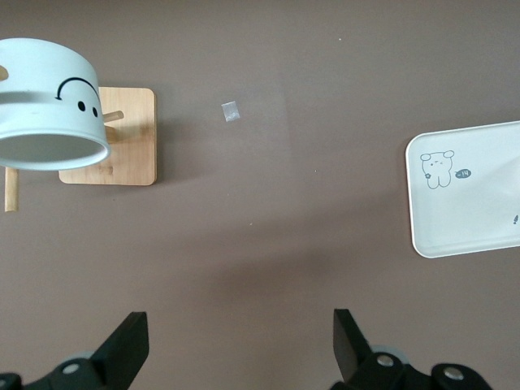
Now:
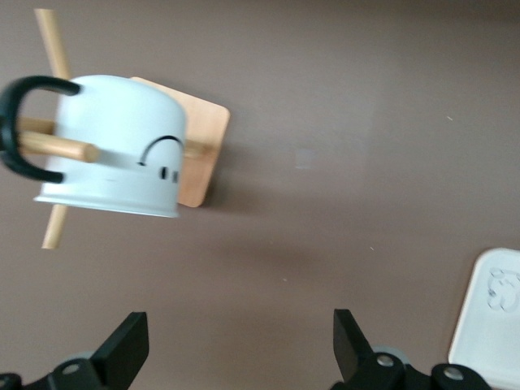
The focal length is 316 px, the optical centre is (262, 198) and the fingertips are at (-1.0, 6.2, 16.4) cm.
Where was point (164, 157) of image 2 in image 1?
[77, 94]
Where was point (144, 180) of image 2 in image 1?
[65, 111]
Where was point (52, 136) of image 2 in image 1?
out of view
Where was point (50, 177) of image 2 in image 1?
out of view
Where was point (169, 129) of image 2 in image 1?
[75, 72]
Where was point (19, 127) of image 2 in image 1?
out of view
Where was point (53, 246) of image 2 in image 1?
[13, 208]
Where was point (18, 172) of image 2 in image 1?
out of view
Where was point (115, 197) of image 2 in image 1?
[44, 125]
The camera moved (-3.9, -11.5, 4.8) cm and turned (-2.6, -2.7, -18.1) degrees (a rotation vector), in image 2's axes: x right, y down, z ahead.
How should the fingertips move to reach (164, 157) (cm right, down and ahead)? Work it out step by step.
Match in image 1: (77, 94)
Lens distortion: small
Without the rotation = (77, 94) rotated by (2.6, 2.7, 18.1) degrees = (136, 30)
Shift in y = 30 − 157 = -127 px
Pixels from centre = 30 − 198 = -168 px
Depth = (focal length × move down − pixels from centre × move ahead) / shift = (316 × (-11.5) − (-168) × 4.8) / (-127) = (-3634 − (-806.4)) / (-127) = -2827.6 / (-127) = 22.3 cm
Right of the camera = (x − centre x) × depth / focal length = (164 − 262) × 22.3 / 316 = -6.9 cm
Down from the camera = (y − centre y) × depth / focal length = (157 − 198) × 22.3 / 316 = -2.9 cm
Offset = (right, down, depth) − fingertips = (-6.9, -2.9, 22.3) − (-1.0, 6.2, 16.4) = (-5.9, -9.1, 5.9) cm
Would the fingertips close on that exact spot? no
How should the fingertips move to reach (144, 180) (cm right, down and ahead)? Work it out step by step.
Match in image 1: (65, 111)
Lens distortion: small
Without the rotation = (65, 111) rotated by (2.6, 2.7, 18.1) degrees = (120, 44)
Shift in y = 44 − 180 = -136 px
Pixels from centre = 44 − 198 = -154 px
Depth = (focal length × move down − pixels from centre × move ahead) / shift = (316 × (-11.5) − (-154) × 4.8) / (-136) = (-3634 − (-739.2)) / (-136) = -2894.8 / (-136) = 21.3 cm
Right of the camera = (x − centre x) × depth / focal length = (144 − 262) × 21.3 / 316 = -8.0 cm
Down from the camera = (y − centre y) × depth / focal length = (180 − 198) × 21.3 / 316 = -1.2 cm
Offset = (right, down, depth) − fingertips = (-8.0, -1.2, 21.3) − (-1.0, 6.2, 16.4) = (-7.0, -7.4, 4.9) cm
Would the fingertips close on that exact spot? no
